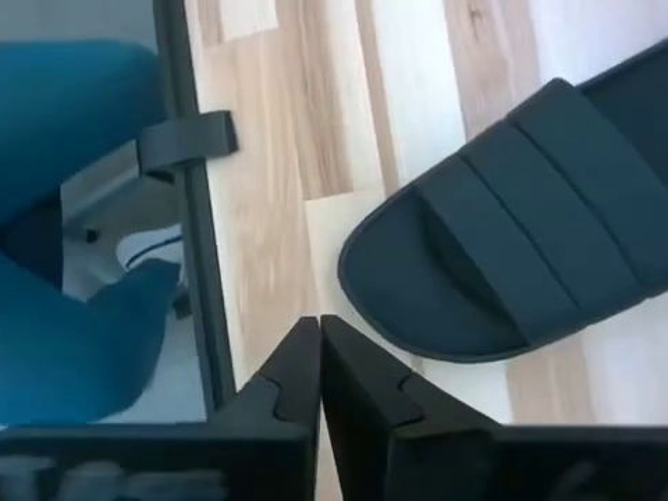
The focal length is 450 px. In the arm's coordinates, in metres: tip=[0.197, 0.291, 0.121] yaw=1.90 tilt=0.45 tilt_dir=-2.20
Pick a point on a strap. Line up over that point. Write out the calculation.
Strap: at (667, 249)
Going straight down, the gripper lands at: (361, 295)
Offset right in the image ≈ 0.107 m
Offset up in the image ≈ 0.020 m
Image right, in the arm's axes = (cos(yaw), sin(yaw)) = (cos(1.90), sin(1.90)) = (-0.323, 0.946)
Image up, in the arm's axes = (-sin(yaw), cos(yaw)) = (-0.946, -0.323)
Move = offset right × image right + offset up × image up = 0.107 × (-0.323, 0.946) + 0.020 × (-0.946, -0.323) = (-0.053, 0.095) m
Goal = tip + move = (0.197, 0.291) + (-0.053, 0.095) = (0.144, 0.386) m
Distance to move = √((-0.053)² + 0.095²) = 0.109 m
Lined up to begin with (within 0.02 m)? 0.109 ≥ 0.02, so no
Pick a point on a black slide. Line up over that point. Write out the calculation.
Black slide: at (555, 227)
Going straight down, the gripper lands at: (361, 295)
Offset right in the image ≈ 0.073 m
Offset up in the image ≈ 0.029 m
Image right, in the arm's axes = (cos(yaw), sin(yaw)) = (cos(1.90), sin(1.90)) = (-0.323, 0.946)
Image up, in the arm's axes = (-sin(yaw), cos(yaw)) = (-0.946, -0.323)
Move = offset right × image right + offset up × image up = 0.073 × (-0.323, 0.946) + 0.029 × (-0.946, -0.323) = (-0.051, 0.060) m
Goal = tip + move = (0.197, 0.291) + (-0.051, 0.060) = (0.146, 0.351) m
Distance to move = √((-0.051)² + 0.060²) = 0.079 m
Lined up to begin with (within 0.02 m)? 0.079 ≥ 0.02, so no
